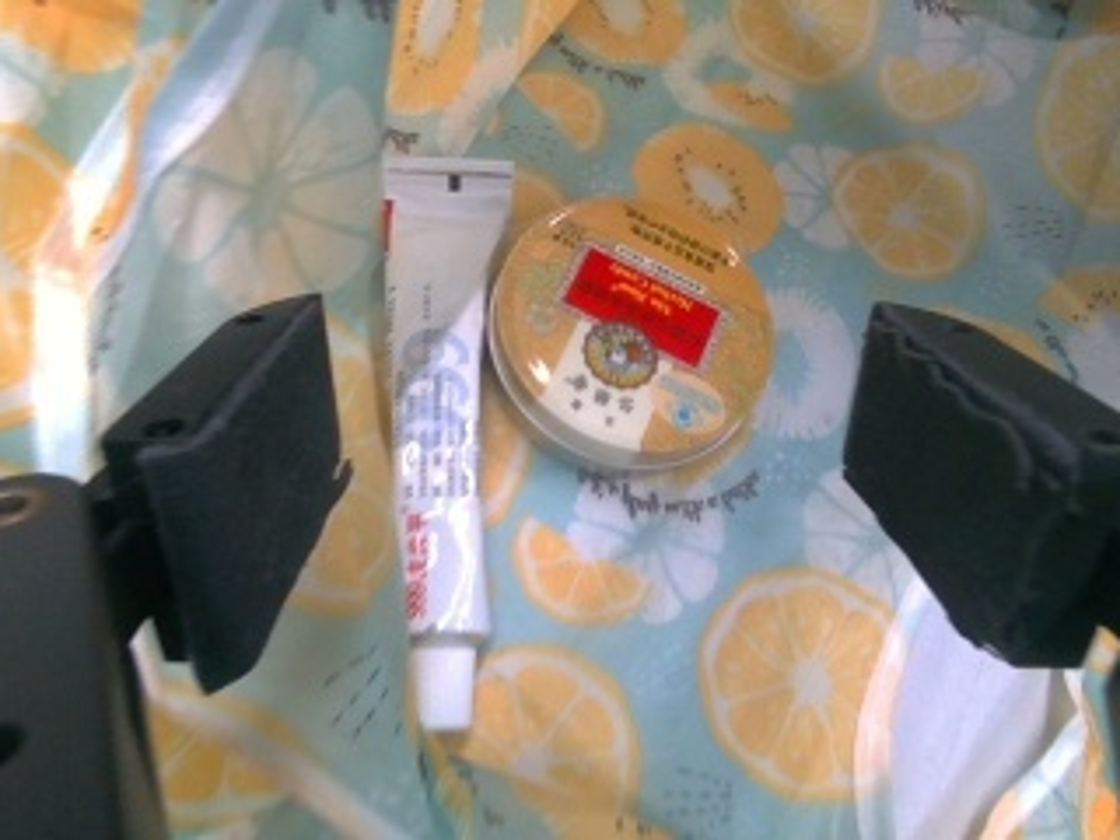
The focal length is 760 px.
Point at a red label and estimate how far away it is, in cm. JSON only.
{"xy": [617, 292], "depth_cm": 18.6}
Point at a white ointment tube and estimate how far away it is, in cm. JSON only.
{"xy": [446, 194], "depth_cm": 19.9}
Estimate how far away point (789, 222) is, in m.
0.234
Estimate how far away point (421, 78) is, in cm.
20.2
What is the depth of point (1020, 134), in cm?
23.3
